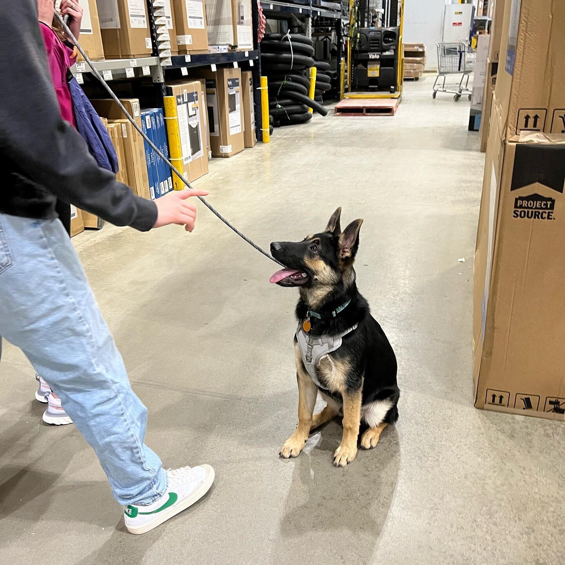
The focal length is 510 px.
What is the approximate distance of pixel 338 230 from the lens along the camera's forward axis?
160 centimetres

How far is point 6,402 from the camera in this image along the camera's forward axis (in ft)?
6.30

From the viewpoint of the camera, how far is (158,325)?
7.99ft

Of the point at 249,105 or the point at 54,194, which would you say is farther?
the point at 249,105

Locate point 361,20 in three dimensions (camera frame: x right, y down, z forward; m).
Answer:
(1.75, -5.79, 11.18)

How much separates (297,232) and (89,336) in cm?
252

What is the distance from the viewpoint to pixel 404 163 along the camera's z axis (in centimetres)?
530

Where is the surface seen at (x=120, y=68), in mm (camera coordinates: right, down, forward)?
(-1162, -1534, 3637)

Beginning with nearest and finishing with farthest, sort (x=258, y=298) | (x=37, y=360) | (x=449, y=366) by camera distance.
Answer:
1. (x=37, y=360)
2. (x=449, y=366)
3. (x=258, y=298)

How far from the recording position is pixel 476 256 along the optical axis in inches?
105

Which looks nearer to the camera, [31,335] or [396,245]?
[31,335]

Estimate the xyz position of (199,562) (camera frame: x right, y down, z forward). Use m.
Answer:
(-0.21, 0.71, 1.29)

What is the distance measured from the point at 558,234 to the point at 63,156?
4.61 ft

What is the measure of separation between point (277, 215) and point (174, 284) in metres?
1.25

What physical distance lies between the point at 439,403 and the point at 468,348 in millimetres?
430

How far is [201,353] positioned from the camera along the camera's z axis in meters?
2.21

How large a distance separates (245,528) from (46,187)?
1.02m

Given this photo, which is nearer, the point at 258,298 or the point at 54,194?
the point at 54,194

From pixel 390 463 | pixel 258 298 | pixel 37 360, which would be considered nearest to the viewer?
pixel 37 360

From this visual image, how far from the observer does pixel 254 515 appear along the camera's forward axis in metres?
1.42

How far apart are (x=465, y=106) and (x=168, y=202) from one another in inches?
359

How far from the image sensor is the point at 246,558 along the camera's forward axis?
1.30 metres

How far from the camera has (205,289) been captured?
2785 mm
